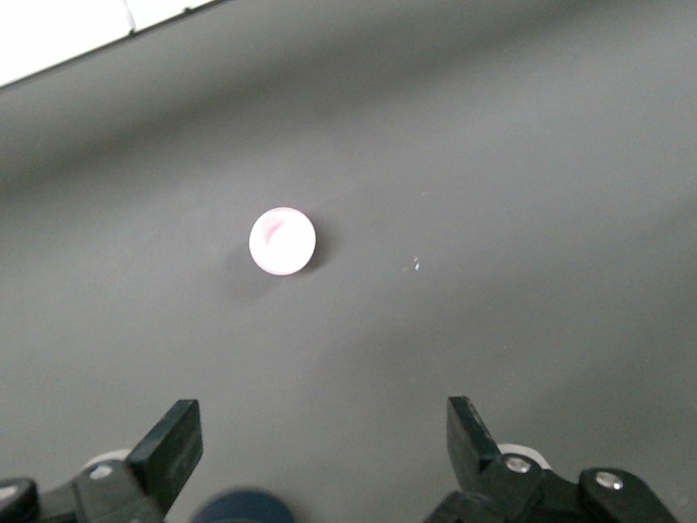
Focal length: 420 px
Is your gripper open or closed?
It is open, with a wide gap between its two fingers.

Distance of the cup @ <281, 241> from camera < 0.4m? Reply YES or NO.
NO

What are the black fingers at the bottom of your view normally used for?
They are used for gripping and holding objects.

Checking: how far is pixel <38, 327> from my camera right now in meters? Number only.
0.549

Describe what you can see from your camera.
A small, round, pale pink and white object sits on a smooth grey surface, with a few tiny white specks to its right. Two black gripper fingers with silver screws reach in from the bottom corners, and a dark rounded shape shows between them at the bottom edge. A bright white area fills the top left corner.

